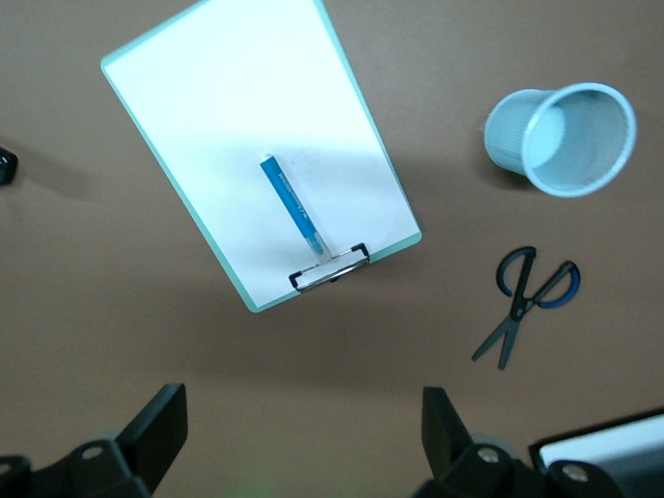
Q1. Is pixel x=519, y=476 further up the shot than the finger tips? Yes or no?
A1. No.

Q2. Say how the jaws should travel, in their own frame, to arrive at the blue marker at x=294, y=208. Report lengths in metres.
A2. The TCP reaches the blue marker at x=294, y=208 after a tool-frame translation of 0.030 metres left, 0.074 metres up and 0.274 metres forward.

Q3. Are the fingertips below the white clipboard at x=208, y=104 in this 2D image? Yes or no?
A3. Yes.

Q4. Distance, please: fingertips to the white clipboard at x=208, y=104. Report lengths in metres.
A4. Roughly 0.340 metres.

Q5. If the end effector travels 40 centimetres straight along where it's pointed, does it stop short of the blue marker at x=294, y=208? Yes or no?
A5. no

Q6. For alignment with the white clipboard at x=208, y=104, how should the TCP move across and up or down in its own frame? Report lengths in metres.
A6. Move the gripper 0.115 metres left and 0.179 metres up.

